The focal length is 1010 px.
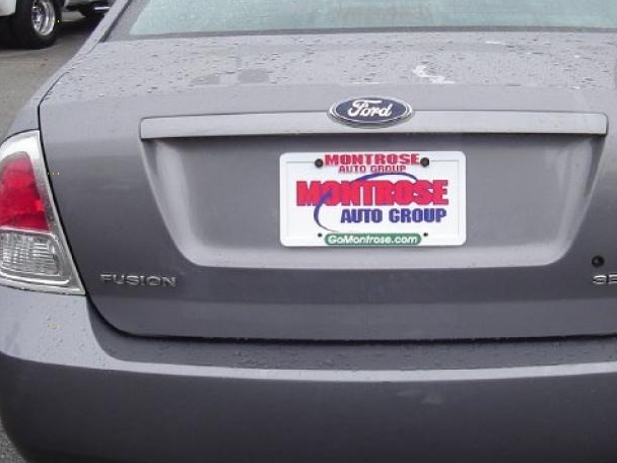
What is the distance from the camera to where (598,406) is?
6.42 feet

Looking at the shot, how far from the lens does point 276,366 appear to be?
2015 millimetres

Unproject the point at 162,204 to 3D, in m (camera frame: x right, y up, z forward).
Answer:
(-0.29, 0.05, 2.08)

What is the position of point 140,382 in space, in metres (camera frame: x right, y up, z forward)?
(-0.33, -0.30, 2.04)

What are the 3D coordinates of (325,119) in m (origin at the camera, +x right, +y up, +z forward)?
(0.03, 0.23, 2.04)

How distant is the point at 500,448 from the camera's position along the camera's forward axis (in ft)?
6.45

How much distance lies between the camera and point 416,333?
6.65 feet

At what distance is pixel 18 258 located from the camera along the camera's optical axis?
7.24 feet

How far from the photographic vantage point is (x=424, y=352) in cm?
201

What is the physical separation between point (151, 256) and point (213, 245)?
0.13m

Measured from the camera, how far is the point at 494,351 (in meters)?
2.01

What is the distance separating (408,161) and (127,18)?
1.23m

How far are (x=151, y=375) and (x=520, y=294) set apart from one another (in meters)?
0.75

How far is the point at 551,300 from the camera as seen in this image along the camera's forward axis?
201 cm

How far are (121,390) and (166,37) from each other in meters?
1.08

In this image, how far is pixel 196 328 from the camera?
208 cm

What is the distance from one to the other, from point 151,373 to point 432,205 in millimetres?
650

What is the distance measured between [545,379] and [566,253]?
254 millimetres
